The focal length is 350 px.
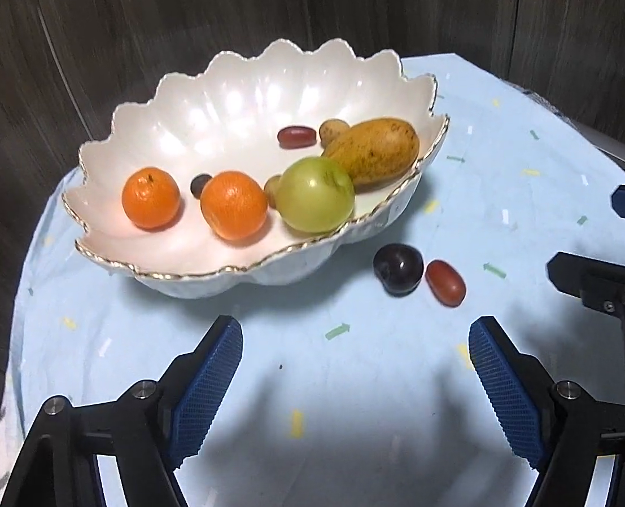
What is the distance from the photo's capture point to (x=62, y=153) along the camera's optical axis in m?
0.36

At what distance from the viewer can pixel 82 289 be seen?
22.7 centimetres

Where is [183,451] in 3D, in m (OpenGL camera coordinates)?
(-0.033, -0.049, -0.072)

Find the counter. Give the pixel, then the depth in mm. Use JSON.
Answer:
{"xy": [528, 138], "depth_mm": 256}

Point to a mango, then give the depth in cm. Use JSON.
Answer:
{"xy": [373, 153], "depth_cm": 20.3}

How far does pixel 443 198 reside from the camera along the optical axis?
232 mm

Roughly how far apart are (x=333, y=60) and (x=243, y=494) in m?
0.34

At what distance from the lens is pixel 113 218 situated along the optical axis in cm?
22.4

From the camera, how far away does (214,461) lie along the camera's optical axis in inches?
5.85

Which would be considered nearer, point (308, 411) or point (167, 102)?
point (308, 411)

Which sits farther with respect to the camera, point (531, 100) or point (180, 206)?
point (531, 100)

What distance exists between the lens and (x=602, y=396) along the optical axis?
0.409ft

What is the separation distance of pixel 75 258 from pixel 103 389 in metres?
0.13

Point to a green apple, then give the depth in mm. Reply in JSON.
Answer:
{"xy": [317, 195], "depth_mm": 191}

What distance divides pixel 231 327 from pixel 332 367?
0.08 m

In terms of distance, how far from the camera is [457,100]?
1.020ft

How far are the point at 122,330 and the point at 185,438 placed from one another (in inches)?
6.30

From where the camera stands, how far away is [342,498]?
130mm

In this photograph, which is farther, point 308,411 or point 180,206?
point 180,206

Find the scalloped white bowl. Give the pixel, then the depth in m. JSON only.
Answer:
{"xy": [246, 98], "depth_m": 0.316}

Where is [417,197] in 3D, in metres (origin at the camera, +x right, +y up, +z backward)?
(0.074, 0.040, -0.237)
